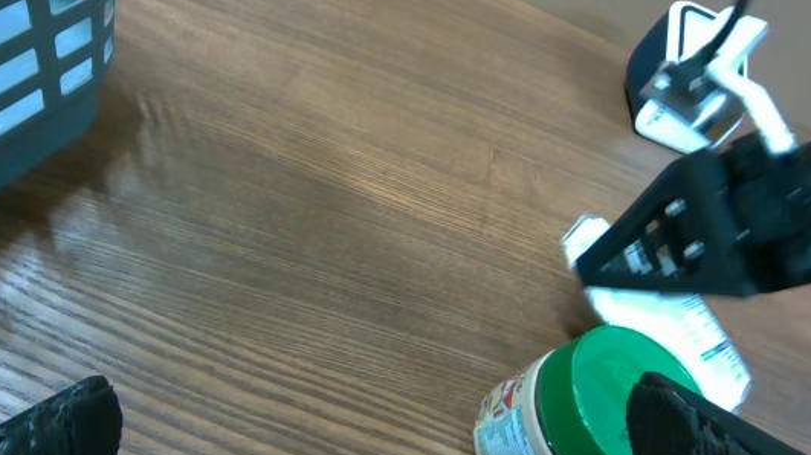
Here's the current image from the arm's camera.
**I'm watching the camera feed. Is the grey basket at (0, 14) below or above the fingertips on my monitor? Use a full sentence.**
The grey basket at (0, 14) appears above the fingertips in the picture.

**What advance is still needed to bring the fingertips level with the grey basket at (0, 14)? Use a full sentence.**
The gripper's remaining advance to be level with the grey basket at (0, 14) is 0.119 metres.

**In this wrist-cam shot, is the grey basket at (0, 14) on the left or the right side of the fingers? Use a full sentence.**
To grasp the grey basket at (0, 14), the jaws have to slide left.

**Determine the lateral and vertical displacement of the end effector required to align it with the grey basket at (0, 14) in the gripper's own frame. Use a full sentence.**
In the tool frame, pointing the fingers straight at the grey basket at (0, 14) calls for a shift of 0.133 metres left and 0.063 metres up.

